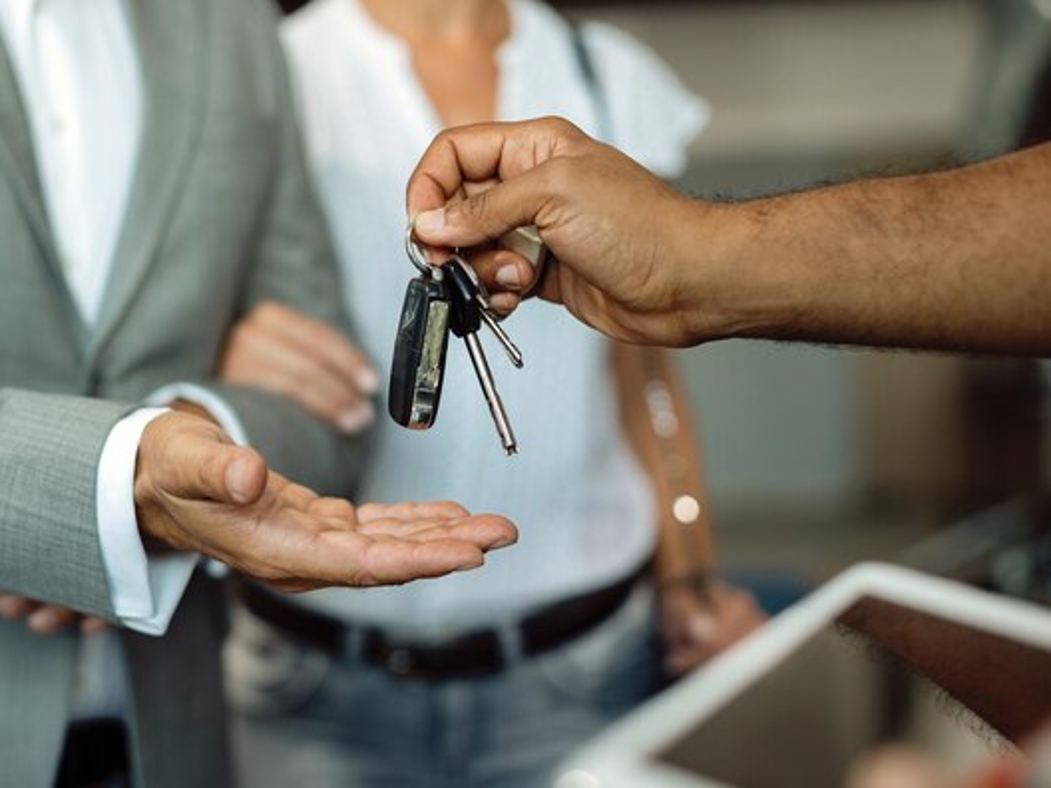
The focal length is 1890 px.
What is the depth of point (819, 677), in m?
0.682
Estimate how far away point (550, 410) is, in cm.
113.7
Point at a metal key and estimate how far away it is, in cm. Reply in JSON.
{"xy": [466, 331], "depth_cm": 80.3}
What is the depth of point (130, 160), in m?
0.946
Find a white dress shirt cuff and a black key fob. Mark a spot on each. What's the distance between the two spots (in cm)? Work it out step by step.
White dress shirt cuff: pixel (126, 544), depth ≈ 83.0 cm
Black key fob: pixel (420, 355), depth ≈ 80.1 cm
Offset across the image ≈ 15.4 cm
Depth offset = 83.0 - 80.1 = 2.9 cm
Total distance = √(offset across the image² + depth offset²) = √(15.4² + 2.9²) = 15.7 cm
